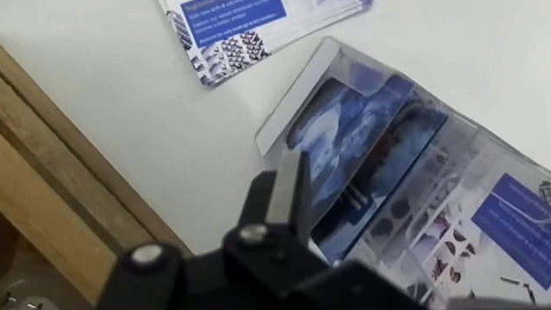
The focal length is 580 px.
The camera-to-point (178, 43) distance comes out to 46.5 cm.
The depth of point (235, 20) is 45.9 cm.
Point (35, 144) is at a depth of 40.7 cm.
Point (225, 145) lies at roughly 48.3 cm from the camera.
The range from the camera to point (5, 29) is 46.4 cm.
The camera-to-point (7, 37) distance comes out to 46.6 cm.
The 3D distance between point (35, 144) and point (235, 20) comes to 16.6 cm.
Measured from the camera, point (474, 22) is 45.6 cm away.
